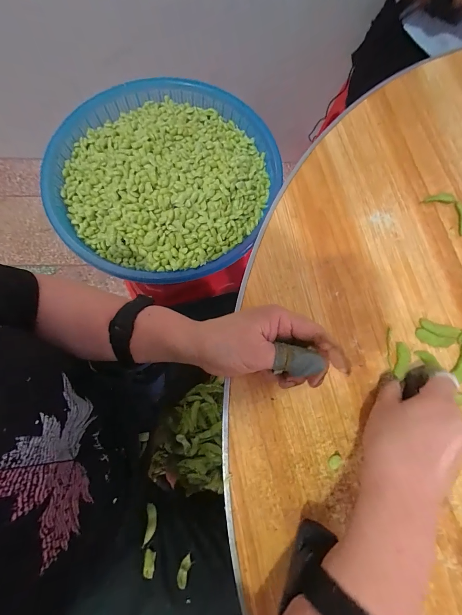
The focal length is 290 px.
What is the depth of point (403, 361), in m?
0.309
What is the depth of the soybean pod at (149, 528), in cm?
44.1
